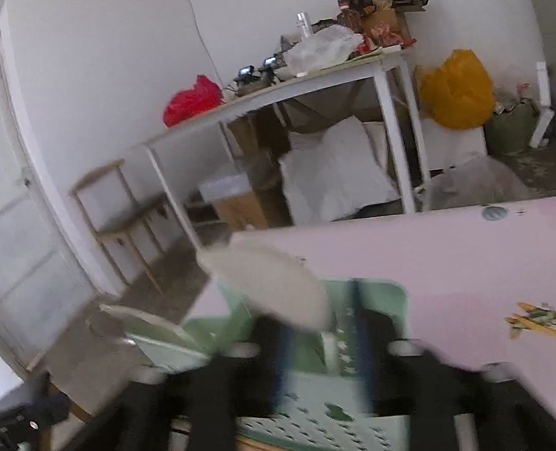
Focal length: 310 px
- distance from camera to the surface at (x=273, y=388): 71 millimetres
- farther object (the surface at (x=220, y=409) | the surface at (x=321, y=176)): the surface at (x=321, y=176)
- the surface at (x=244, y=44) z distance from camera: 2086 millimetres
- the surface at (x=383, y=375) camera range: 69 millimetres
